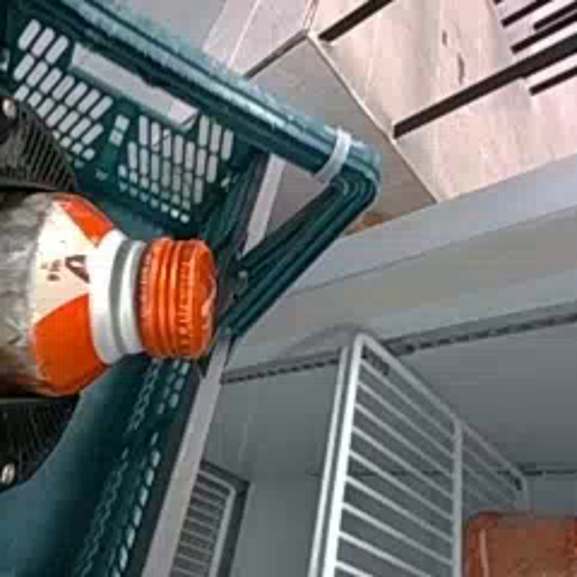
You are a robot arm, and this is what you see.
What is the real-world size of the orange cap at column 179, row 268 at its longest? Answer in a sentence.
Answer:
The estimated length of the orange cap at column 179, row 268 is 1.4 inches.
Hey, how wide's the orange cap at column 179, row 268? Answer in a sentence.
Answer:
In reality, the orange cap at column 179, row 268 is 0.9 inches wide.
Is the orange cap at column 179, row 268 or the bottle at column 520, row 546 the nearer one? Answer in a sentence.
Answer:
Comparing the orange cap at column 179, row 268 and the bottle at column 520, row 546, the smaller distance from the camera belongs to the orange cap.
